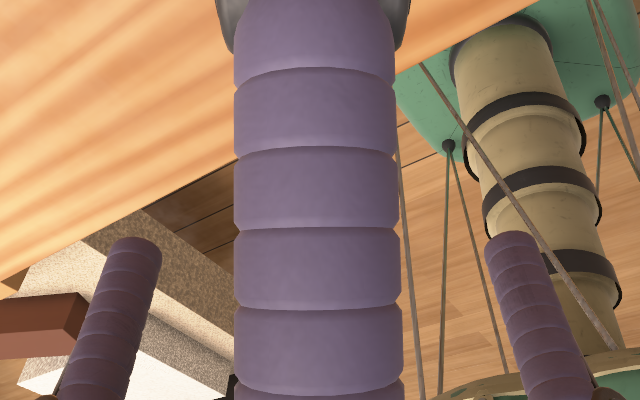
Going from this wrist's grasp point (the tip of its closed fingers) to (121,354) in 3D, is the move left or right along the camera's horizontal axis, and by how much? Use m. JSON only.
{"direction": "left", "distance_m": 0.045}

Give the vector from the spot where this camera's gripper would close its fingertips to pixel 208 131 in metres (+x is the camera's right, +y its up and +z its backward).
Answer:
(-0.059, 0.028, -0.163)

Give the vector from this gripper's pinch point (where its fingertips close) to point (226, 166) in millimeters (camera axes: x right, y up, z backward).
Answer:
(-255, 83, -1398)

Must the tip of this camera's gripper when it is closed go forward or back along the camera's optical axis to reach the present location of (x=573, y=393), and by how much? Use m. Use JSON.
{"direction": "back", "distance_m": 0.018}

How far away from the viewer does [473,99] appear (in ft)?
2.812

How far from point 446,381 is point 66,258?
1.837m

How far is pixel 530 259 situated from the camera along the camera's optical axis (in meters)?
0.139

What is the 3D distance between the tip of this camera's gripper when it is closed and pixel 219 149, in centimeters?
18.2

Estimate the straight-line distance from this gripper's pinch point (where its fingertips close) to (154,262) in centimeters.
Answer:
5.2

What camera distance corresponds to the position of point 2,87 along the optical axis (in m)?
0.282

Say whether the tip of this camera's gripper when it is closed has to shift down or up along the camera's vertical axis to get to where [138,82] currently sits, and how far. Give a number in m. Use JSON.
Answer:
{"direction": "up", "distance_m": 0.049}

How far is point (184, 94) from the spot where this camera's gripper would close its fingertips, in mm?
167

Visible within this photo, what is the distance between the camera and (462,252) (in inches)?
69.11

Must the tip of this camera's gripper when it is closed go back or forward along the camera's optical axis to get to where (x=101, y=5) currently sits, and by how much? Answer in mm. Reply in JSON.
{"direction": "forward", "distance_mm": 112}

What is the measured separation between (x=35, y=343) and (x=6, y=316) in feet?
0.283

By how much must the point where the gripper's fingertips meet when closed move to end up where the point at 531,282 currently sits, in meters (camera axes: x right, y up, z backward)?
(0.051, -0.028, -0.002)

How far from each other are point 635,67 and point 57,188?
1011 millimetres

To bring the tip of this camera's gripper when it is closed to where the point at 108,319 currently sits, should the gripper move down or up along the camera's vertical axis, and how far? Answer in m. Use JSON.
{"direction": "down", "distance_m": 0.036}

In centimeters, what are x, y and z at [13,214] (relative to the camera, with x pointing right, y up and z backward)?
(-19.6, -0.9, -35.9)

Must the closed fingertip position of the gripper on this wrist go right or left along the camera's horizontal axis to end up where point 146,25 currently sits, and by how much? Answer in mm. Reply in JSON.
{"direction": "left", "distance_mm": 78}
